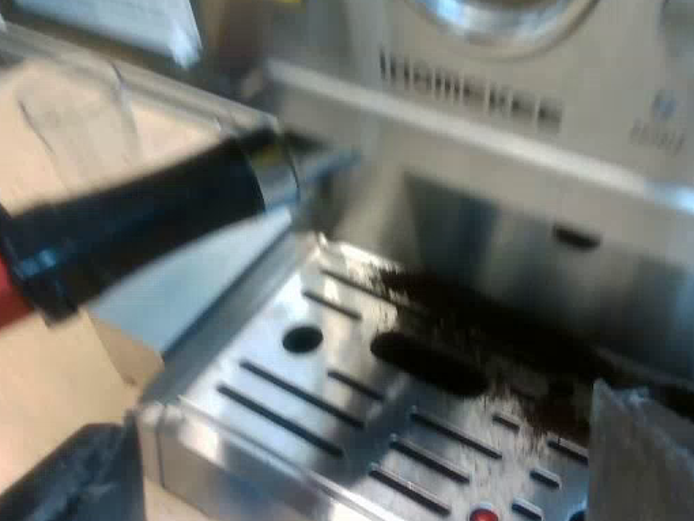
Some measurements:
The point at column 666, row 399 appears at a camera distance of 337 mm.
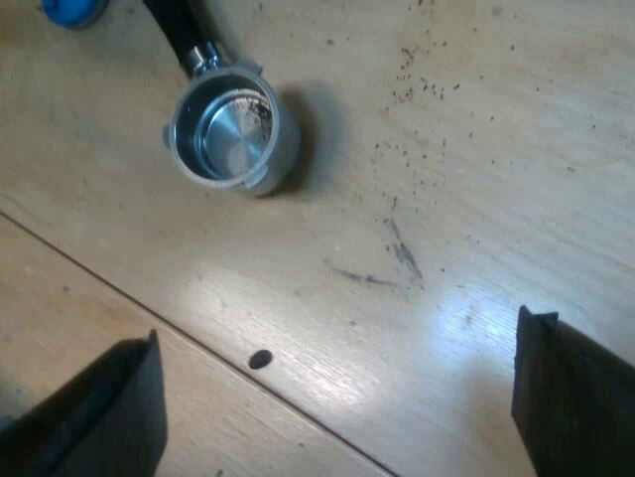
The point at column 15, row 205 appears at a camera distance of 400 mm.
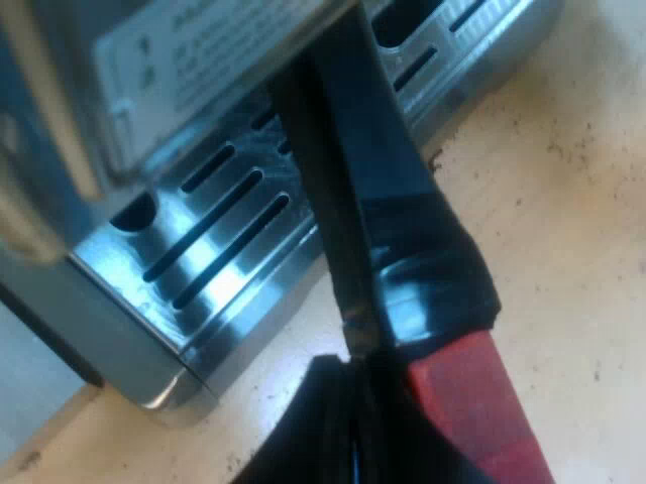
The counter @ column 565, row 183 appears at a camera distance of 376 mm.
